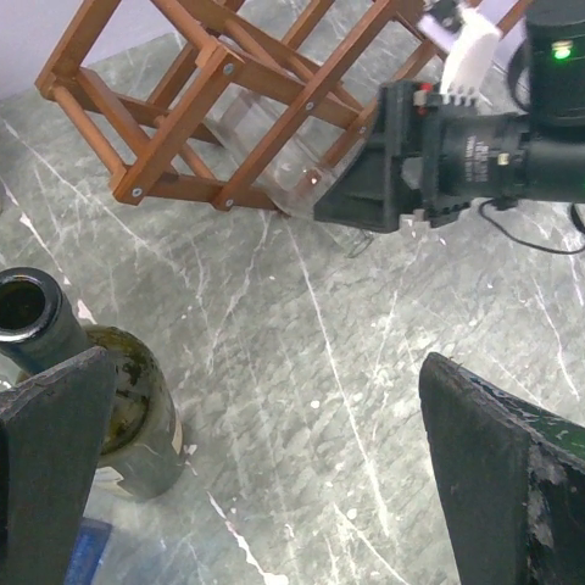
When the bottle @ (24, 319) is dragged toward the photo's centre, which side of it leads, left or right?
right
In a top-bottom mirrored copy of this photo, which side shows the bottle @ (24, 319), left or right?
left
